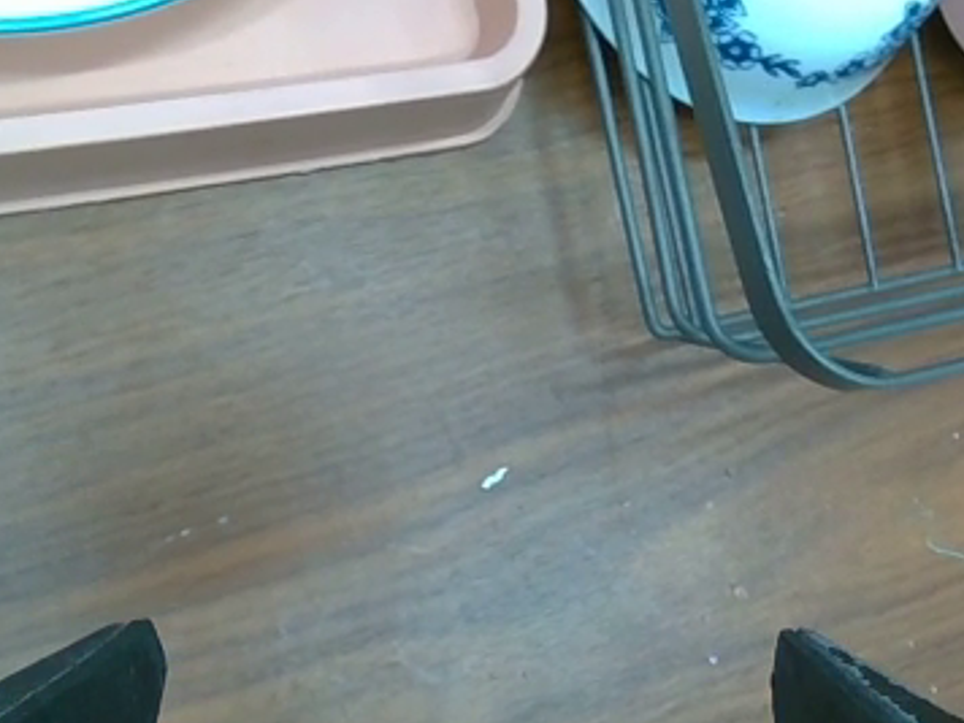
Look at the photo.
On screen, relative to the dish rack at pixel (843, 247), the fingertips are lower.
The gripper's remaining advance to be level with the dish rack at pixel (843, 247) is 18.6 cm.
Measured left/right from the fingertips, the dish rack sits 10.8 cm right.
